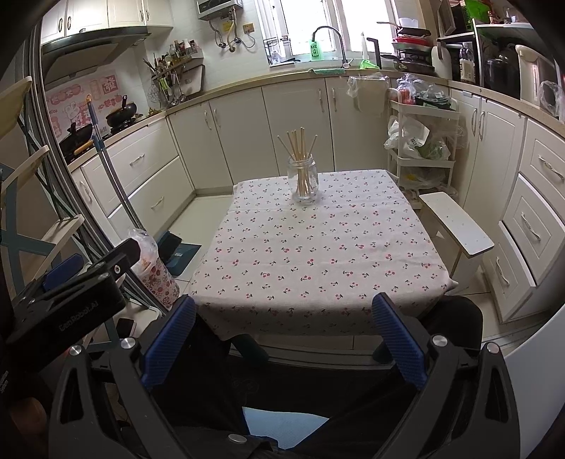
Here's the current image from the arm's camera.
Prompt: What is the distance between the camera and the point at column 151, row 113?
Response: about 1559 mm

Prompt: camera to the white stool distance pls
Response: about 642 mm

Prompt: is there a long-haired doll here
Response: no

